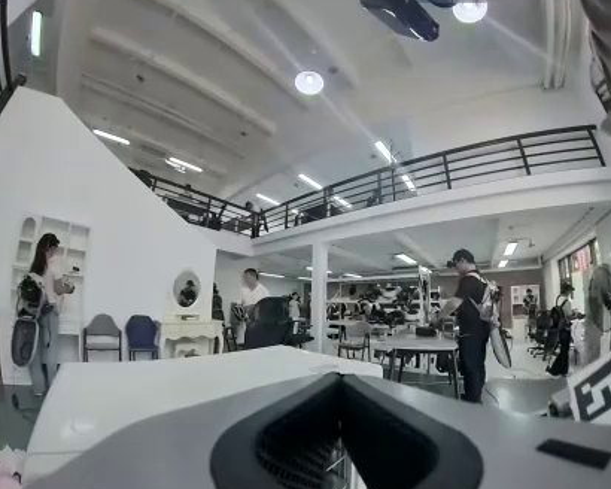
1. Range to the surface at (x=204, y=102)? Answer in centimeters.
474.1 centimeters
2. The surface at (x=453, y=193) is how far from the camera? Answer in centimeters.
292.3 centimeters
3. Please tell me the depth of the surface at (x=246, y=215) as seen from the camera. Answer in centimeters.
571.9 centimeters
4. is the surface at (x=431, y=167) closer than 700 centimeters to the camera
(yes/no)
Yes
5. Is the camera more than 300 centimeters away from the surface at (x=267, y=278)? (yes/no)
Yes
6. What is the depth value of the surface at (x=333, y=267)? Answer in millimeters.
5162 millimeters
